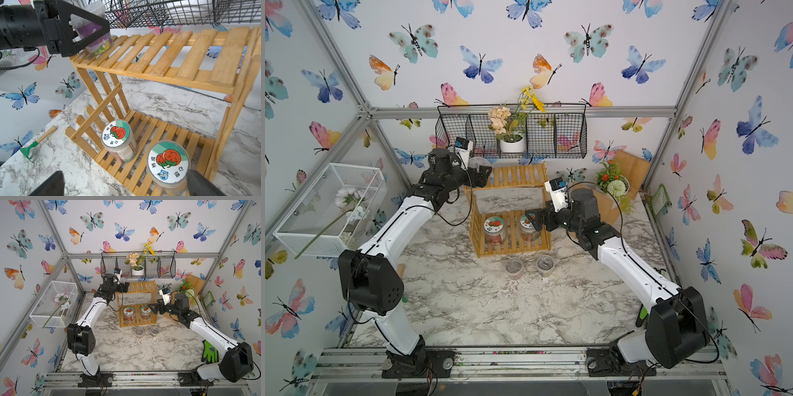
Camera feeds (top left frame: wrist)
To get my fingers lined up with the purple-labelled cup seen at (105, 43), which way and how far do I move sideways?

left: 3.3cm

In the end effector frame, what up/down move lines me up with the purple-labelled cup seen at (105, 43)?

up: 7.7cm

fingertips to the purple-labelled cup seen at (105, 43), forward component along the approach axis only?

about 19.8cm

